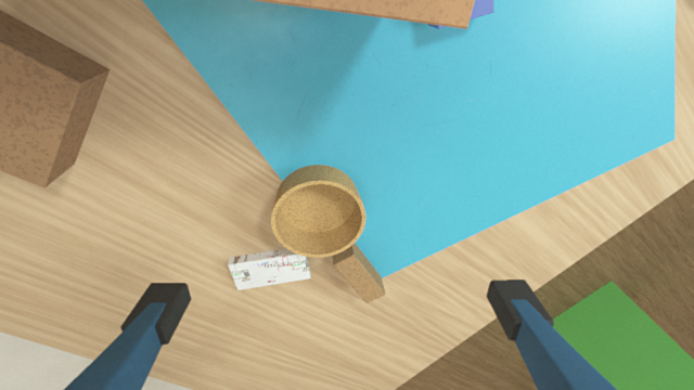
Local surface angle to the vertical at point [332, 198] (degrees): 90°
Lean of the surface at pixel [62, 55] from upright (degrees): 0°
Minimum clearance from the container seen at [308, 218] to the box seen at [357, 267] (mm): 14 mm
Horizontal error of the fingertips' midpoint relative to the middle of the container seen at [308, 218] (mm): 96 mm
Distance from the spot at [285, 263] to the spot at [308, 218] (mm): 55 mm
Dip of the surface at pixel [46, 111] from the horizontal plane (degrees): 0°
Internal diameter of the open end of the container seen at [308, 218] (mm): 73 mm
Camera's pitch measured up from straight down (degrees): 32°
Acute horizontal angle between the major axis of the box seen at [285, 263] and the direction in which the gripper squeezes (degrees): 7°
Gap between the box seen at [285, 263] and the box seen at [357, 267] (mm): 26 mm
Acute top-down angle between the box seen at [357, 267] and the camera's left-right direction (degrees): 60°
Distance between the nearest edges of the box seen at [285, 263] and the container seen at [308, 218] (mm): 16 mm
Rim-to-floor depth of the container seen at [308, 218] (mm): 30 mm
